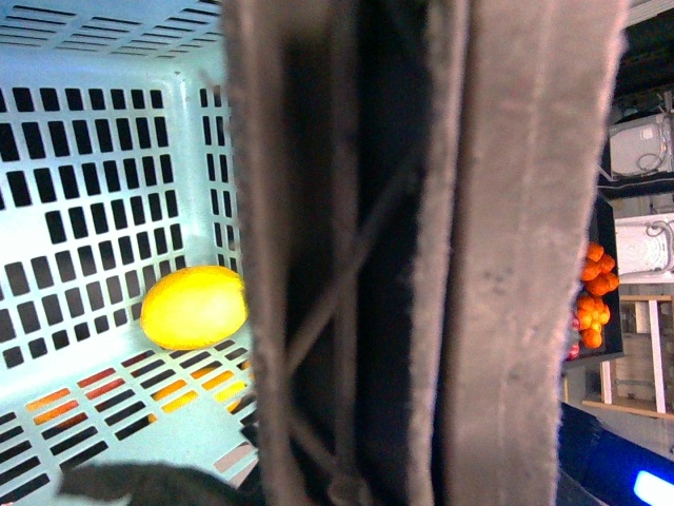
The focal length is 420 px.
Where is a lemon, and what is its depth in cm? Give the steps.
Pixel: (193, 310)
Opposite edges: (186, 268), (197, 347)
Size in pixels = sqrt((197 - 186)^2 + (347 - 268)^2) = 80 px
Real size: about 6.1 cm
Depth = focal length * real size / size in pixels = 420 * 6.1 / 80 = 32.0 cm
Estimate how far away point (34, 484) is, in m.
0.227
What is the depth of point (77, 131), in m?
0.269
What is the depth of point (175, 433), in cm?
25.8
